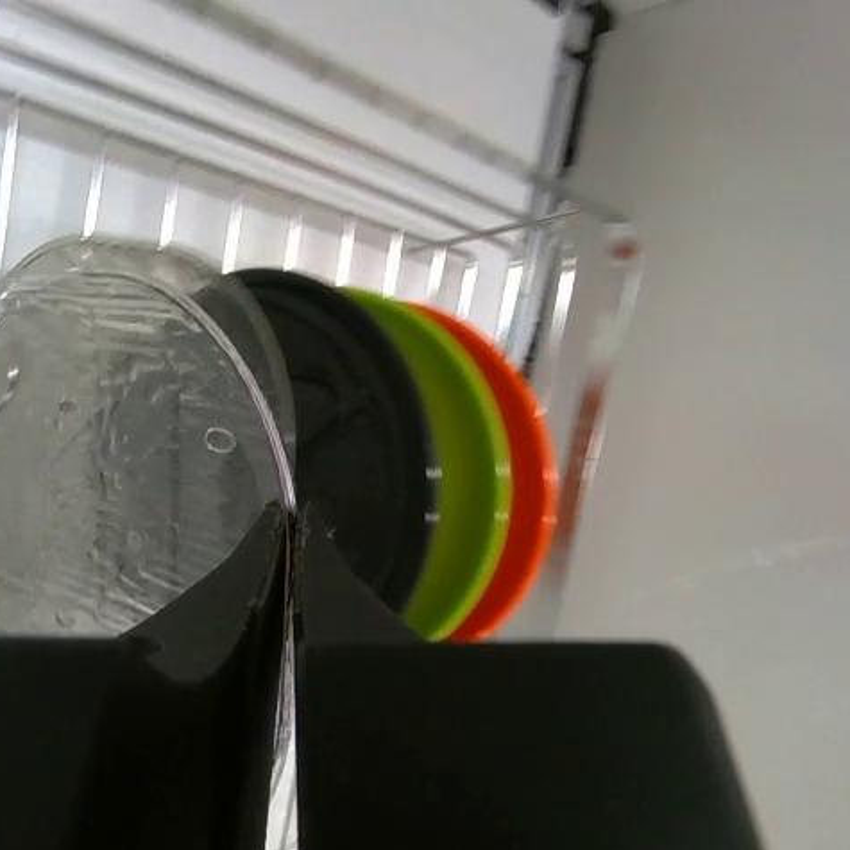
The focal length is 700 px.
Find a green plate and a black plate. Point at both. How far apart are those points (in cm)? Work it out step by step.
Green plate: at (467, 428), depth ≈ 24.6 cm
Black plate: at (360, 412), depth ≈ 23.1 cm
Offset across the image ≈ 3.9 cm
Depth offset = 24.6 − 23.1 = 1.5 cm
Total distance = √(offset across the image² + depth offset²) = √(3.9² + 1.5²) = 4.2 cm
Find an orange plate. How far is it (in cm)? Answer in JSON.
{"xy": [530, 451], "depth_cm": 25.5}
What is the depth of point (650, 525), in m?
0.460
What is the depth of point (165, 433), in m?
0.176
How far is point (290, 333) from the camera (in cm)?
24.2
